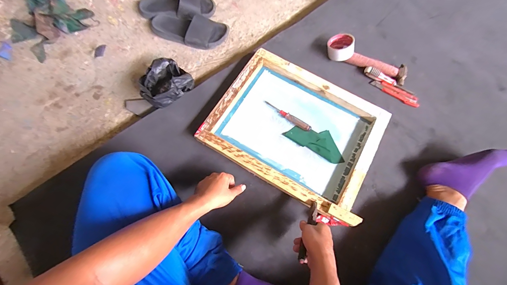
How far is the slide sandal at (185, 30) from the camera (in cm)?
83.2
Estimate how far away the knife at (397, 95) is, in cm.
77.5
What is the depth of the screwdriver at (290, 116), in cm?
73.3
